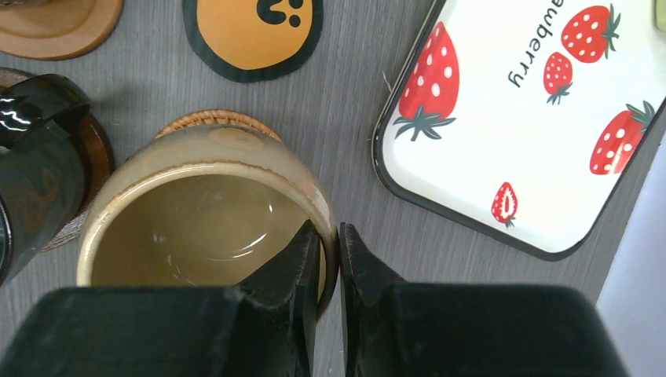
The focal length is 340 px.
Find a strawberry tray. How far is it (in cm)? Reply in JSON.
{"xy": [523, 109], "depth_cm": 29.3}
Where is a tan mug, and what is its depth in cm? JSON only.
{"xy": [206, 202], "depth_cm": 16.1}
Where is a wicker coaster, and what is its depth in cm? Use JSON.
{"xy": [98, 152], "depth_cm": 20.1}
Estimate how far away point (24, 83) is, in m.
0.128
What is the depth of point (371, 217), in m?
0.283
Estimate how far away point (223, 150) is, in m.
0.115
